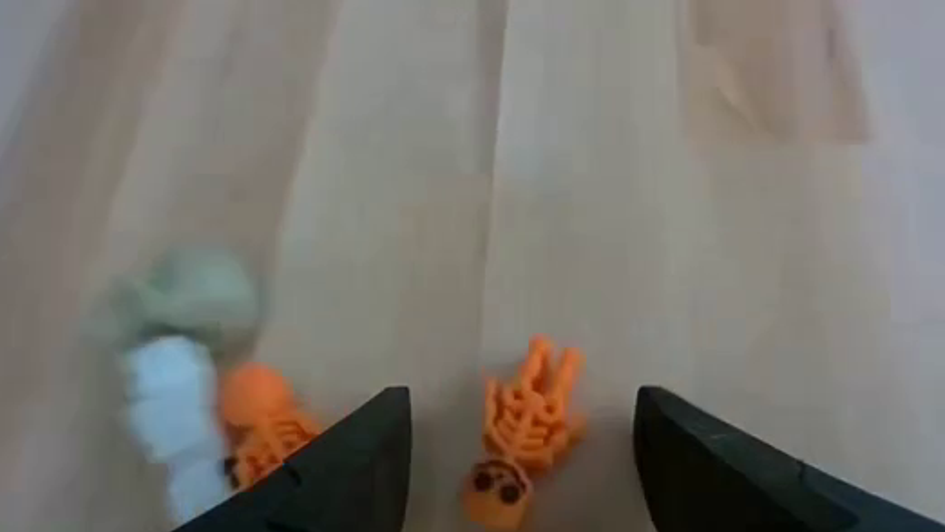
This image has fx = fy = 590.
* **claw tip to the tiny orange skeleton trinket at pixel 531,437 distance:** 0.6cm
